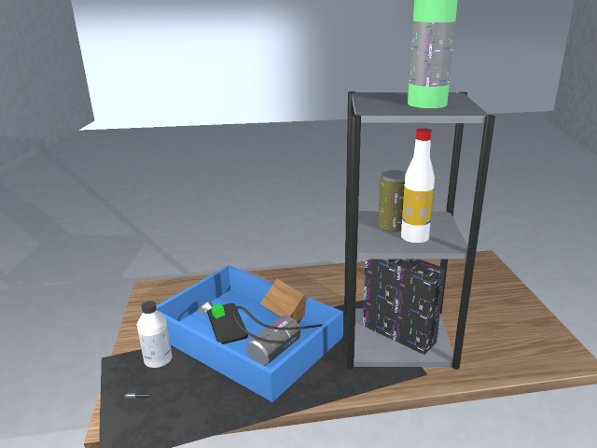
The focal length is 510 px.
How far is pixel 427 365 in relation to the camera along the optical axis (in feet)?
3.724

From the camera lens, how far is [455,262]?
5.084 ft

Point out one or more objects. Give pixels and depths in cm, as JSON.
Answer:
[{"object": "can", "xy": [271, 349], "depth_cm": 113.3}, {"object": "bottle", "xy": [154, 336], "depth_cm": 113.5}]

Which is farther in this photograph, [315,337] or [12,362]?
[12,362]

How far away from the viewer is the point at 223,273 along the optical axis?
140.3 cm

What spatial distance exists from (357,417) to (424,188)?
3.585 feet

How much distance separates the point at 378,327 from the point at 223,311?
39.1 cm

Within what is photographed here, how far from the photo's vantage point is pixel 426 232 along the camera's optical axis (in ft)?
3.448

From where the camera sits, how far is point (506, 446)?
1.653 metres

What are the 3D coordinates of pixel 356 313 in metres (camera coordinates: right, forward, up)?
(0.150, 1.308, -0.229)

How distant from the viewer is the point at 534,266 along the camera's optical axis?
8.799 feet

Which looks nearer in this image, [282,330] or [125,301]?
[282,330]

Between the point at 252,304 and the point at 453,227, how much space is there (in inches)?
22.51

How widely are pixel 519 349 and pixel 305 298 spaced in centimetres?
52.0

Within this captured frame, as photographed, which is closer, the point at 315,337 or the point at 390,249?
the point at 390,249

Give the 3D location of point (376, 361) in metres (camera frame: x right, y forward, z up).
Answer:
(0.174, 1.139, -0.308)

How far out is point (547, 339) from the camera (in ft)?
3.959

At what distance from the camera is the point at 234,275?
4.624 feet
